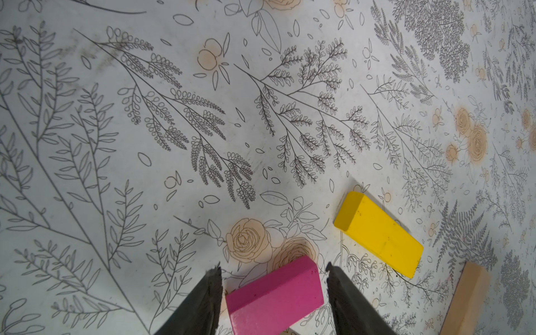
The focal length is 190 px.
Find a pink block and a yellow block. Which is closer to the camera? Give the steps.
Pink block: pixel (270, 304), depth ≈ 11.2 cm
Yellow block: pixel (361, 219), depth ≈ 13.7 cm
Comparison: 11.2 < 13.7
Closer to the camera: pink block
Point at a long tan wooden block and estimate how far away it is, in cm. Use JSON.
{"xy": [473, 284], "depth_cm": 20.9}
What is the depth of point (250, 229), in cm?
12.0
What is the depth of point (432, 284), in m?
0.200
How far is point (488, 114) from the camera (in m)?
0.230
